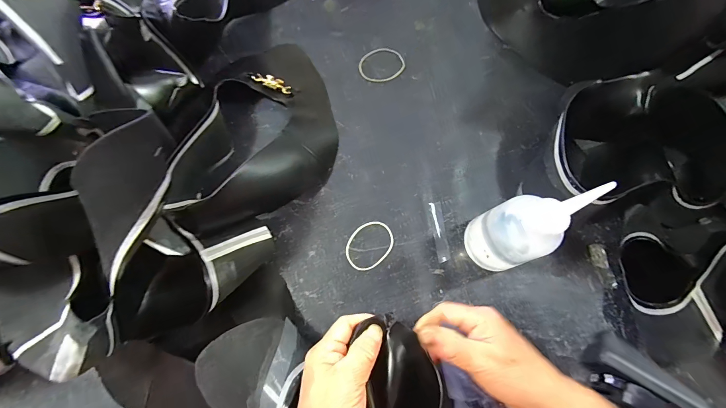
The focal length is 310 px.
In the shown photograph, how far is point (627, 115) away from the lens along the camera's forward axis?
1.099ft

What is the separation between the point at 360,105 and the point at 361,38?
0.360 ft

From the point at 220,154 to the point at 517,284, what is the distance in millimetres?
378

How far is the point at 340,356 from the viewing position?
0.788 ft

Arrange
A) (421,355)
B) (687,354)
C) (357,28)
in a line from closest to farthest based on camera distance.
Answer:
1. (421,355)
2. (687,354)
3. (357,28)

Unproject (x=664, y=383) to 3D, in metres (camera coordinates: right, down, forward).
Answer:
(0.219, 0.131, 0.223)

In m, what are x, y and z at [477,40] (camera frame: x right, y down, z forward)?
(0.161, -0.232, 0.434)

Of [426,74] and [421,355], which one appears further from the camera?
[426,74]

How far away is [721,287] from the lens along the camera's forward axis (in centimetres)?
30.7

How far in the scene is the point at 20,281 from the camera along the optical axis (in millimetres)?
254

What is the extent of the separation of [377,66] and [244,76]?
0.578 ft

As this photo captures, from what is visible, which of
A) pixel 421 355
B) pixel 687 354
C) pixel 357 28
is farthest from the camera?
pixel 357 28

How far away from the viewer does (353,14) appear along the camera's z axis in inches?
17.77

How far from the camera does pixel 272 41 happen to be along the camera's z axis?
42.8cm

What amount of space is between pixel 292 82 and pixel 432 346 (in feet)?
1.147

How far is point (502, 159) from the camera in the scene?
0.387 m

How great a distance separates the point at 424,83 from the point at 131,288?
1.353 feet

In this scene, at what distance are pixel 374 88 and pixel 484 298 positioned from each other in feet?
0.977

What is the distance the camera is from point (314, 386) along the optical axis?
22.1cm

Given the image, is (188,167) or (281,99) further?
(281,99)

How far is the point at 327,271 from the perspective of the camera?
34.2 centimetres

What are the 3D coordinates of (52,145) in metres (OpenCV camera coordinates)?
(-0.298, -0.056, 0.295)

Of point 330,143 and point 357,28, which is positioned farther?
point 357,28
